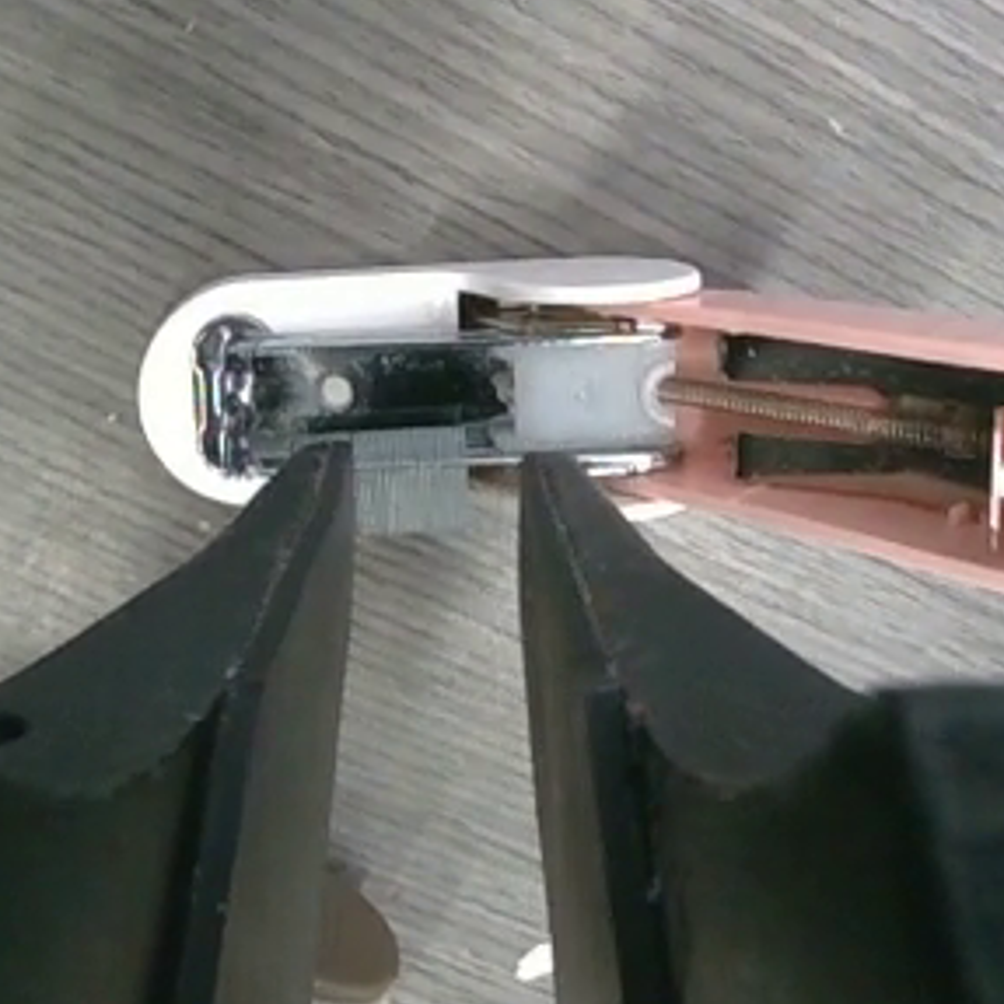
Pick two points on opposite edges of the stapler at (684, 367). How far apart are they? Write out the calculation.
True size: about 2.8 cm
Opposite edges: (670, 513), (695, 270)
Size in the image = sqrt((695 - 670)^2 + (513 - 270)^2) = 244 px
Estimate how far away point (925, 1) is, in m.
0.177
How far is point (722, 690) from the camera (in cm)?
8.1
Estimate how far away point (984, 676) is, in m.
0.198
